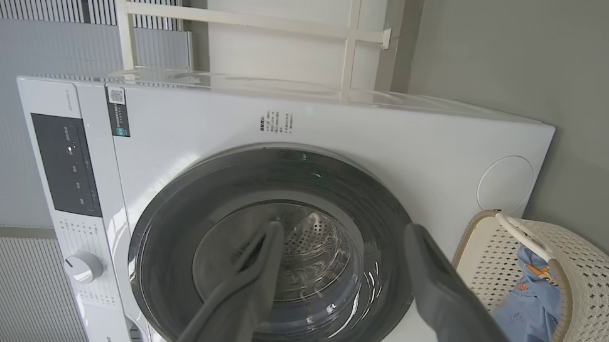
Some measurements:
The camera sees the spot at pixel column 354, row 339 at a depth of 548 mm.
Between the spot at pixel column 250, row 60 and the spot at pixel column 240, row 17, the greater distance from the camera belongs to the spot at pixel column 250, row 60.
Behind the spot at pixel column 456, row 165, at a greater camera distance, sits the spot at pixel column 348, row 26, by 575 mm.
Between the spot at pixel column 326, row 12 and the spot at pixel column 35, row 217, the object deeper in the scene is the spot at pixel column 35, row 217.
